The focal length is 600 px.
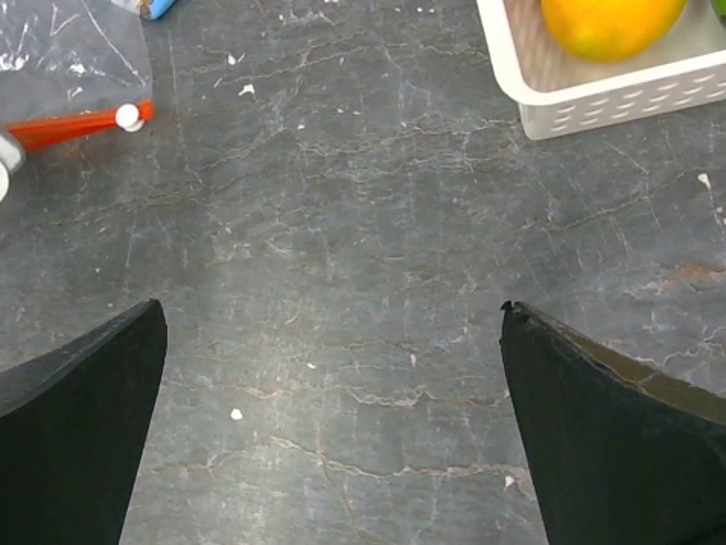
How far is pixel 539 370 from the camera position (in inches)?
4.86

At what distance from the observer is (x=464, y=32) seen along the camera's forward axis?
345 mm

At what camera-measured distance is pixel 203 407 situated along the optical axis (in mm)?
360

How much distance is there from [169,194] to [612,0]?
10.78 inches

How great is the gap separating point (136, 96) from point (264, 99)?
0.095m

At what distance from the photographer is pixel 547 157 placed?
328 mm

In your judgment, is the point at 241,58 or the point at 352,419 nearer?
the point at 352,419

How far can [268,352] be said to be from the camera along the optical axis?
35.4cm

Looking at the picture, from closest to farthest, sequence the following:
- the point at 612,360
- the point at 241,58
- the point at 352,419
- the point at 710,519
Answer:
the point at 710,519
the point at 612,360
the point at 352,419
the point at 241,58

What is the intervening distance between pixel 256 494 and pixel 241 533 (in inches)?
0.96

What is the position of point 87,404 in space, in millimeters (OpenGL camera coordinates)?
(-48, -23, -103)

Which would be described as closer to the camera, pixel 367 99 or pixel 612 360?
pixel 612 360

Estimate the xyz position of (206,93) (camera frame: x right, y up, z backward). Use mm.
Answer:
(-103, 117, -380)

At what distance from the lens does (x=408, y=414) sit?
33.2 cm

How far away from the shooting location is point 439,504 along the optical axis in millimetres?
324

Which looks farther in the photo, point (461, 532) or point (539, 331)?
point (461, 532)

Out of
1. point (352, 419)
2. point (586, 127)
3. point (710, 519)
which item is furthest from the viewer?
point (352, 419)

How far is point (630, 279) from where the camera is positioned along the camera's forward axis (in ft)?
1.027

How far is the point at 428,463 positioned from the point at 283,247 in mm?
148

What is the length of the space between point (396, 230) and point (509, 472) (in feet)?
0.469

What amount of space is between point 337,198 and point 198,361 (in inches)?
5.16

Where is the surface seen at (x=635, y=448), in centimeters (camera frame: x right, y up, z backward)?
(3.8, -2.4, -8.5)

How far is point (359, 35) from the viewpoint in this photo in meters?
0.359
